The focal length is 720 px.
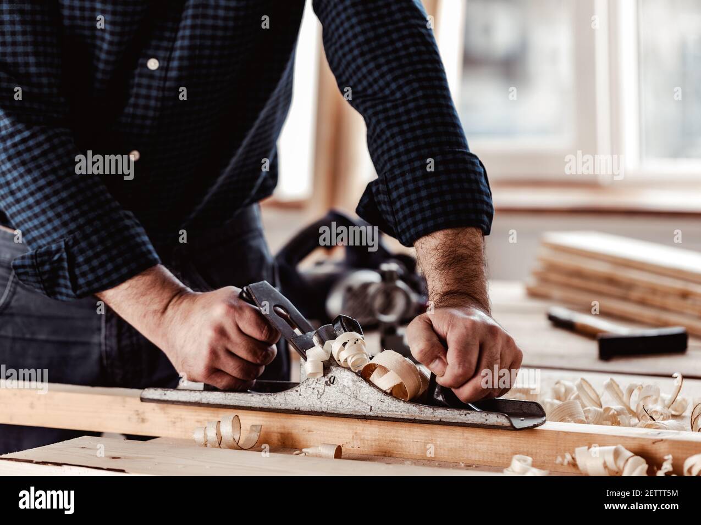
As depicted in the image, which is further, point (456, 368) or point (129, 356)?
point (129, 356)

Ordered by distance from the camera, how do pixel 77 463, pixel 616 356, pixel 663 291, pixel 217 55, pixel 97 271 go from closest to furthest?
pixel 77 463, pixel 97 271, pixel 217 55, pixel 616 356, pixel 663 291

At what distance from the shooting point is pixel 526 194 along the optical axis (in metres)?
2.81

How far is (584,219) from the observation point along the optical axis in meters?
2.60

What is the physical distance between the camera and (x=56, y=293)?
0.88 meters

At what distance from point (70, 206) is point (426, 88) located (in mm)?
460

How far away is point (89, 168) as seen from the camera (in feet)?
3.10

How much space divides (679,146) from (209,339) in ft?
8.17

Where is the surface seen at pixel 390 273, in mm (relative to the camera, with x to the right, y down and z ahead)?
(80, 22, 1447)

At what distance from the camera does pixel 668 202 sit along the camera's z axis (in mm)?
2532

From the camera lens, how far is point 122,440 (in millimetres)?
765

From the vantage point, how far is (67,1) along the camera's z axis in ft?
3.15

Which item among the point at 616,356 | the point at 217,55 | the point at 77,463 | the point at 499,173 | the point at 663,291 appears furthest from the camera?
the point at 499,173

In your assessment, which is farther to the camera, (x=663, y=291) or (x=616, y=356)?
(x=663, y=291)

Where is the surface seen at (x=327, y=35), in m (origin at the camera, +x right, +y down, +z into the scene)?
(-0.03, -0.32, 1.02)

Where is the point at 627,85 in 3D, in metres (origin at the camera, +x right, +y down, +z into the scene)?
(1.05, -0.68, 2.74)

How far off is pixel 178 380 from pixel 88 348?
0.47 feet

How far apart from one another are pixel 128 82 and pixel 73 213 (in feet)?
0.90

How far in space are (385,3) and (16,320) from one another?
706mm

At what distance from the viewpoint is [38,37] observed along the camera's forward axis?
3.02 ft

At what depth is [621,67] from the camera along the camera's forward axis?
2706mm

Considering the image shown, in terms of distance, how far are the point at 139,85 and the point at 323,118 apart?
1.80 meters
